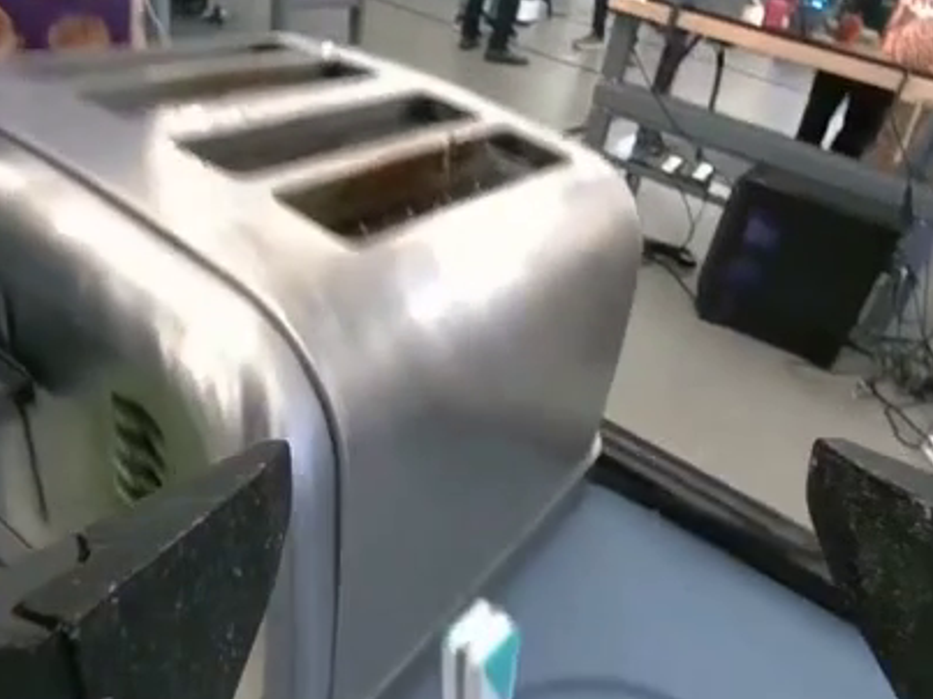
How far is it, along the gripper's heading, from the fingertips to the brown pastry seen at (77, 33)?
I'd say 342 millimetres.
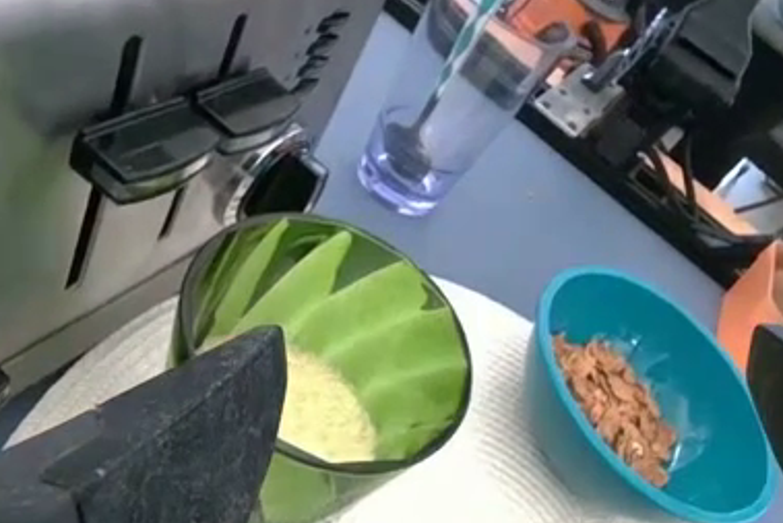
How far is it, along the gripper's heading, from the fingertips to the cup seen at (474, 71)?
I'd say 293 millimetres.
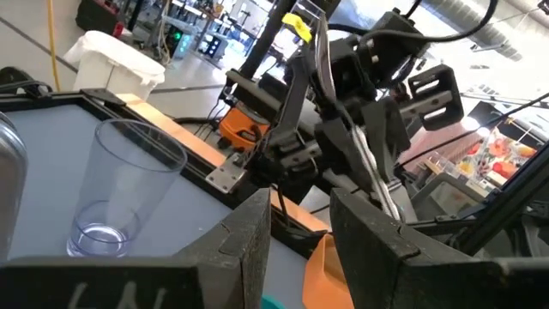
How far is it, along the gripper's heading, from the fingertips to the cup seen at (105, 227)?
I'd say 134 millimetres.
